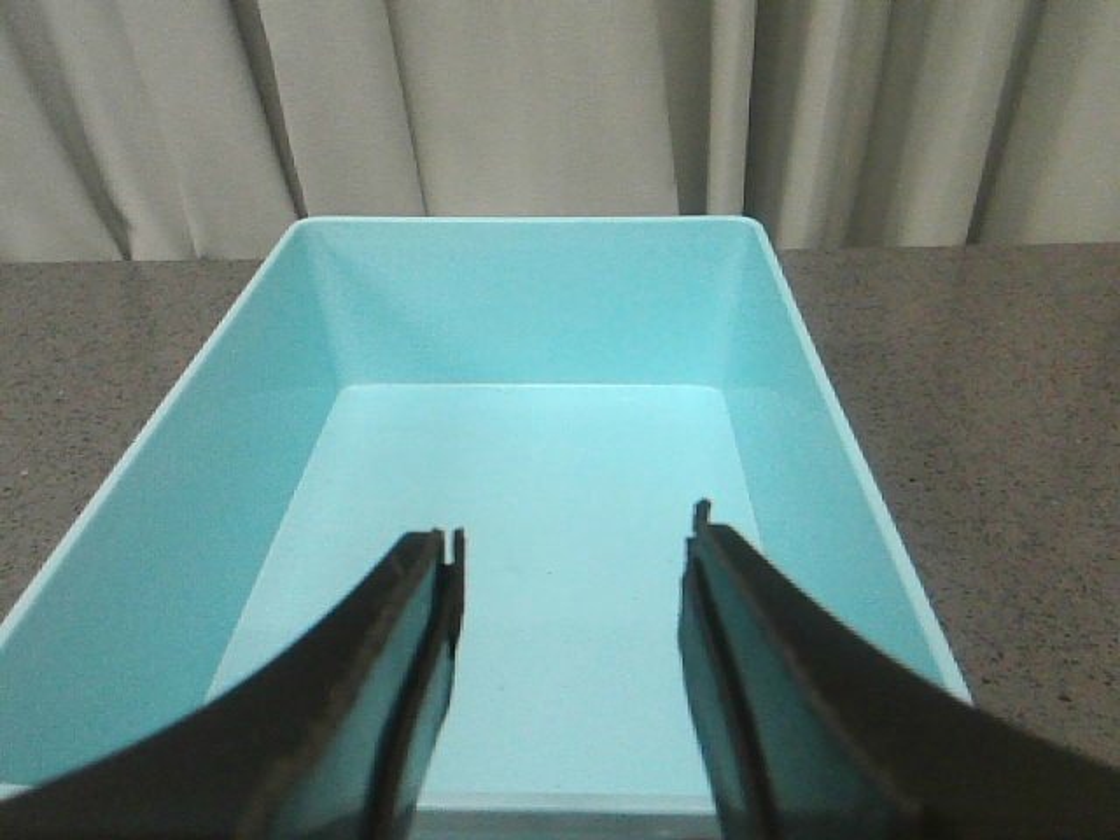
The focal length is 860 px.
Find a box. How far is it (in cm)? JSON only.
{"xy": [534, 384], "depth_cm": 48.6}
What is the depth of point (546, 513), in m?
0.40
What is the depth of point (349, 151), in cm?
58.7
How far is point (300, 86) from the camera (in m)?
0.56
